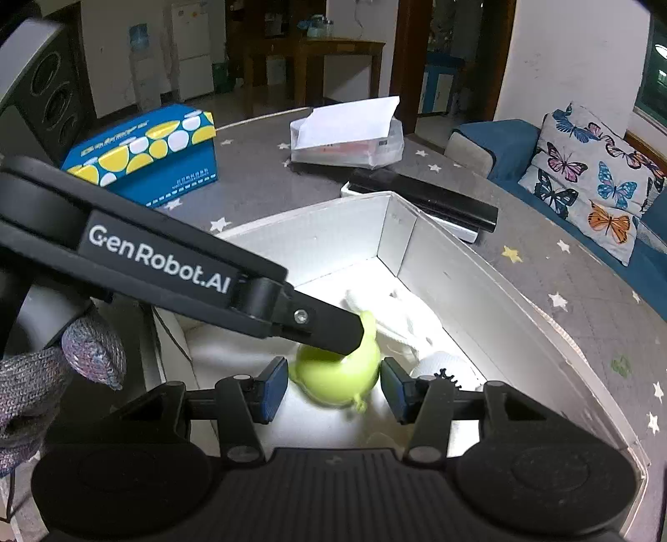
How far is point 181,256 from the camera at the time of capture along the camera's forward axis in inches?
2.42

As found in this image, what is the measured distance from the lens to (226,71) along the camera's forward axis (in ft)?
10.61

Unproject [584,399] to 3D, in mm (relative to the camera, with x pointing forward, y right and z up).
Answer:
(125, 144, -63)

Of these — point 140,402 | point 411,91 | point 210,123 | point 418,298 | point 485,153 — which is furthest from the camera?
point 411,91

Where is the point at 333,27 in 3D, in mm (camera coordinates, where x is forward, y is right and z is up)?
(1916, 4, 2201)

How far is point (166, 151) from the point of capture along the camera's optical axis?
0.953ft

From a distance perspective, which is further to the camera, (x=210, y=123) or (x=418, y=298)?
(x=210, y=123)

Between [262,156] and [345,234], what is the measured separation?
26.9 centimetres

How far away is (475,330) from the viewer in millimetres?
197

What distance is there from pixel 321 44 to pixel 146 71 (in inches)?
119.61

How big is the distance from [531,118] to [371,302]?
1.88 m

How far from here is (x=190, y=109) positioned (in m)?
0.33

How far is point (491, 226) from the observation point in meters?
0.28

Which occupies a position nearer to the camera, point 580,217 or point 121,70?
point 580,217

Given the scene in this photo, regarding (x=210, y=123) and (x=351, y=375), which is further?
(x=210, y=123)

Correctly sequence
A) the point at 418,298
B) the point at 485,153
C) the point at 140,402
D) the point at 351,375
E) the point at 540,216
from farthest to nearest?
the point at 485,153 → the point at 540,216 → the point at 418,298 → the point at 351,375 → the point at 140,402

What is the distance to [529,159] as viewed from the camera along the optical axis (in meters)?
1.16

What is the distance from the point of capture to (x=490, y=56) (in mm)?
2311

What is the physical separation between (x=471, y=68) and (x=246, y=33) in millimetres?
2790

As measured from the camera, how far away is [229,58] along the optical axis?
124.03 inches

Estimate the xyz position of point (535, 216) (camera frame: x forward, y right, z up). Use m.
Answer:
(0.362, 0.285, 0.102)

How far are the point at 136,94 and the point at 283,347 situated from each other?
472.8 cm

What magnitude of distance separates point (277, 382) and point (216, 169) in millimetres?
342
